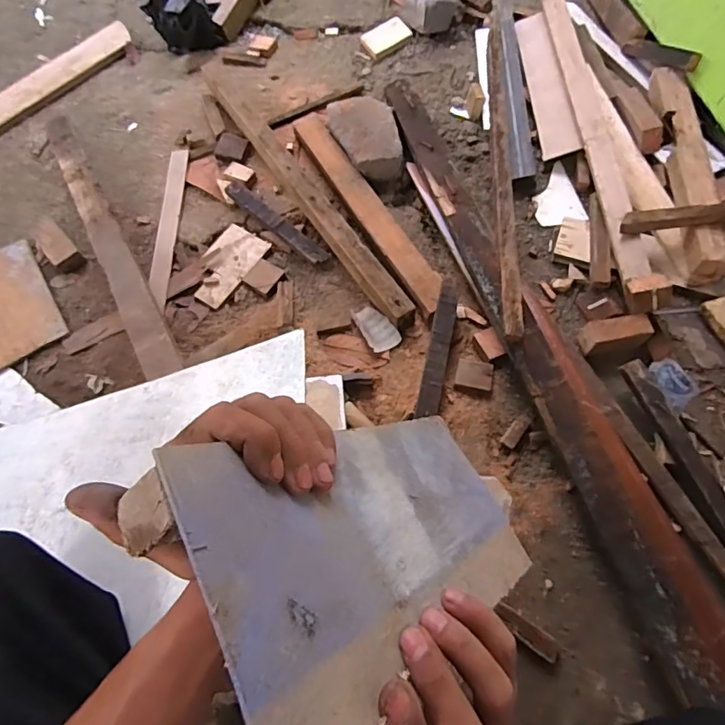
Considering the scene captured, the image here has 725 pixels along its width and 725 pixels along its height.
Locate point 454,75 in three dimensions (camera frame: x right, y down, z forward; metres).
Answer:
(0.222, -0.694, 1.237)

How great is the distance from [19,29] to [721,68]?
5.744 feet

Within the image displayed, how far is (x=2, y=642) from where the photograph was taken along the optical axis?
1.204 feet

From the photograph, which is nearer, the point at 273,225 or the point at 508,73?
the point at 273,225

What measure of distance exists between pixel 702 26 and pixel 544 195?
0.471 meters

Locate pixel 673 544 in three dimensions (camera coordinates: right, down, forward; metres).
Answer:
(0.438, 0.256, 0.721)

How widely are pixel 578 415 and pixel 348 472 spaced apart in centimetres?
59.0

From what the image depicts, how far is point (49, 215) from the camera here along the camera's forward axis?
108.4cm

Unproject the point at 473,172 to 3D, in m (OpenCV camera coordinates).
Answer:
(0.236, -0.404, 1.093)

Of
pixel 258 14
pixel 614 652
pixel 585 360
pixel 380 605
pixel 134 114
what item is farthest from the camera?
pixel 258 14

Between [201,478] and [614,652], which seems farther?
[614,652]

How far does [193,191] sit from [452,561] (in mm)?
1020

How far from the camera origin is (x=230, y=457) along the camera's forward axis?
0.232 metres

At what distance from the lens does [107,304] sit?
38.98 inches

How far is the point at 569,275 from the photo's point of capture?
0.943 meters

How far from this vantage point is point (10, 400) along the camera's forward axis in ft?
2.992

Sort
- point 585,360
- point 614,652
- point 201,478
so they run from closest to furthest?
point 201,478 → point 614,652 → point 585,360

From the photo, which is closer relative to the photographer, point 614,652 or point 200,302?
point 614,652

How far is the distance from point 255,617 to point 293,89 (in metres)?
1.294

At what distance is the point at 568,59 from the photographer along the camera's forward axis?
3.613 feet

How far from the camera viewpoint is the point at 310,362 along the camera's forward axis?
903mm

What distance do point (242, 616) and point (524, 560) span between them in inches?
10.35

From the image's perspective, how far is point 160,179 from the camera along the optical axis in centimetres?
114.0
